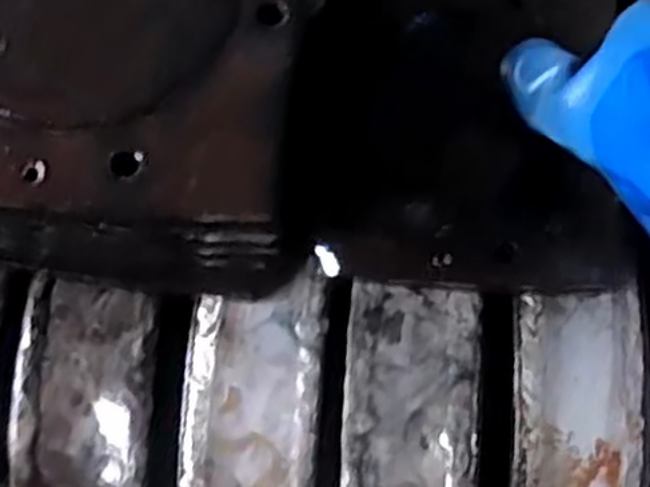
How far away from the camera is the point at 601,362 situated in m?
0.411

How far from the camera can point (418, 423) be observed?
40.9 centimetres

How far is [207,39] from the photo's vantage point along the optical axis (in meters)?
0.332

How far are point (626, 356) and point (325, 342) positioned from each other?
0.138 metres

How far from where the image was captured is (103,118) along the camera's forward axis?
32.2 centimetres

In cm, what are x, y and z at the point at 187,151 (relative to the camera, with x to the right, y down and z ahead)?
(-4.7, -3.2, 31.9)

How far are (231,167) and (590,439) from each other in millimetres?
209

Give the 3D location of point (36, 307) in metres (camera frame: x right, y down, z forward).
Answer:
(-0.128, 0.028, 0.429)

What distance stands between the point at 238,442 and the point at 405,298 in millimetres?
98

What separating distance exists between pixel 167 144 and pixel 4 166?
2.07 inches

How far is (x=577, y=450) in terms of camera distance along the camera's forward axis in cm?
40.8

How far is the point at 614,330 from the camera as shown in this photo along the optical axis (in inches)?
16.37

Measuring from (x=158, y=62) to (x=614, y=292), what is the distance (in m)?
0.233

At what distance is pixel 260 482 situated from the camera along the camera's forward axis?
16.31 inches

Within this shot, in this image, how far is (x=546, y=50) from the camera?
405 mm

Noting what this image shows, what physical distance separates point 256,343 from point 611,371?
0.161 metres

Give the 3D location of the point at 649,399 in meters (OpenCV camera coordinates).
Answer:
(0.147, 0.071, 0.408)

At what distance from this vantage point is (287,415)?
414 millimetres
